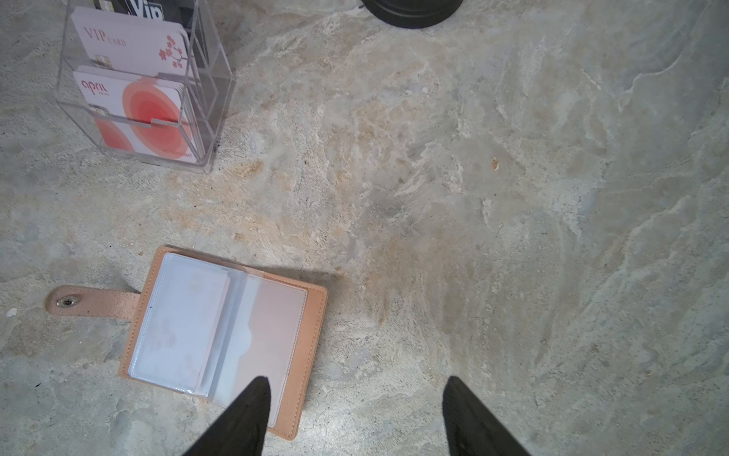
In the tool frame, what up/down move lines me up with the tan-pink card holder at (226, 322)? down by 6.5 centimeters
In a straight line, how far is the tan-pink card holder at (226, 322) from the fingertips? 16.3 centimeters
